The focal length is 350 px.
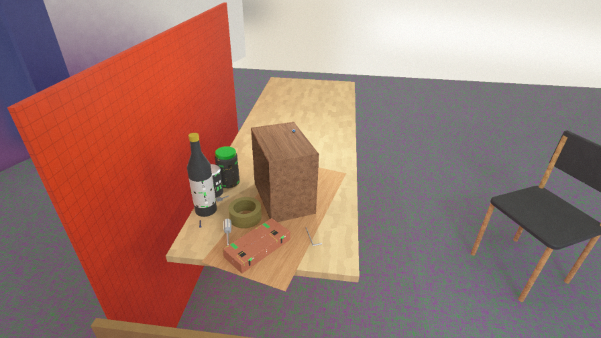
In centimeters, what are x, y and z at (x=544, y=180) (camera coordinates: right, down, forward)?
(150.6, 6.8, 217.0)

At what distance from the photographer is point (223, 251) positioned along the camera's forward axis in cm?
105.6

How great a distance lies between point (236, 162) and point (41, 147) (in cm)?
59.7

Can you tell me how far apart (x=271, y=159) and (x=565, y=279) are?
7.058 ft

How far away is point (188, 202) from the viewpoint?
1.902m

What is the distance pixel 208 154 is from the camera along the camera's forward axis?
7.012 feet

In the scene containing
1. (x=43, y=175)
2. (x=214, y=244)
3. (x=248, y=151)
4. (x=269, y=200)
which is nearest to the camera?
(x=43, y=175)

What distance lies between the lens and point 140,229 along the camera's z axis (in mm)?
1435

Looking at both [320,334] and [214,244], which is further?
[320,334]

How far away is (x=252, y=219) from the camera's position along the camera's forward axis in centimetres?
116.9

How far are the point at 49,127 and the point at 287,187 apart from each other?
2.235 feet

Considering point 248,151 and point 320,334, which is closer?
point 248,151

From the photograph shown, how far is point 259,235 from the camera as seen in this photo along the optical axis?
1097 millimetres

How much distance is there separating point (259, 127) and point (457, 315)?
1.570m

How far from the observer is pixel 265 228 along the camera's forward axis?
3.692ft

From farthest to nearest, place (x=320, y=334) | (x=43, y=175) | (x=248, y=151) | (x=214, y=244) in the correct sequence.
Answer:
1. (x=320, y=334)
2. (x=248, y=151)
3. (x=214, y=244)
4. (x=43, y=175)

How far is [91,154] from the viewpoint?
110.9 centimetres

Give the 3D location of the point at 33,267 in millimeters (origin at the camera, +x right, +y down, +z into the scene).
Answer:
(-1662, 617, 2189)

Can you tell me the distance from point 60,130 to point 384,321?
1747mm

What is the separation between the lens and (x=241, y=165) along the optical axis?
4.940 ft

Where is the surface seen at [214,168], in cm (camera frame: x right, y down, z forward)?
(-31.2, -0.1, 128.1)

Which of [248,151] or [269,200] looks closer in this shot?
[269,200]

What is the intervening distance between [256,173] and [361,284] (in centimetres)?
115.9
